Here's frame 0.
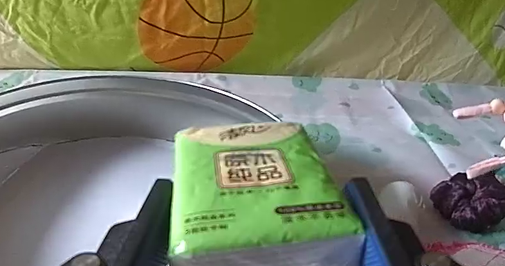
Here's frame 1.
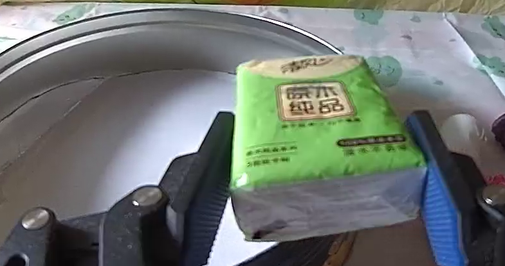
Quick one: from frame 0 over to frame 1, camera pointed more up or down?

down

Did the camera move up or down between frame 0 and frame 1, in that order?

down

